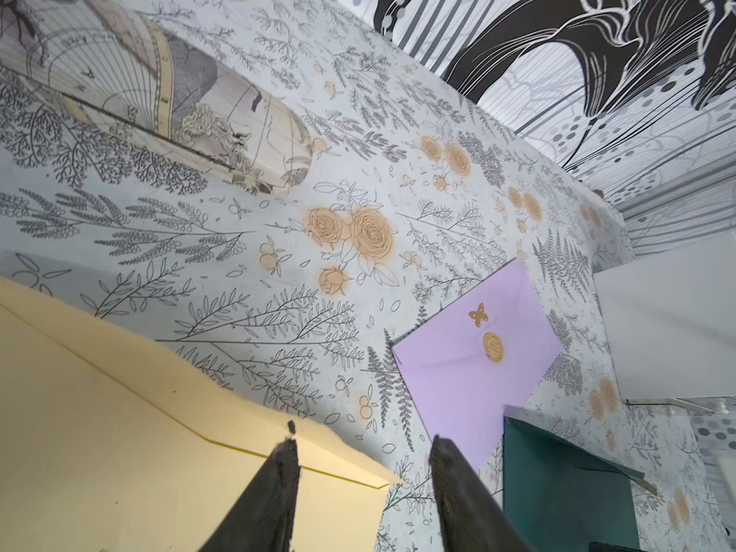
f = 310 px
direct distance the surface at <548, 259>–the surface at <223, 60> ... 40.2 cm
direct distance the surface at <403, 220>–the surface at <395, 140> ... 8.3 cm
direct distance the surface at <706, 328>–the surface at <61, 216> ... 57.8 cm
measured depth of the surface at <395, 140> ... 30.3 cm
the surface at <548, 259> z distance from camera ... 40.6 cm
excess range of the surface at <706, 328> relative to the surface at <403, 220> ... 8.8 cm
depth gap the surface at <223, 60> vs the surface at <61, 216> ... 7.6 cm
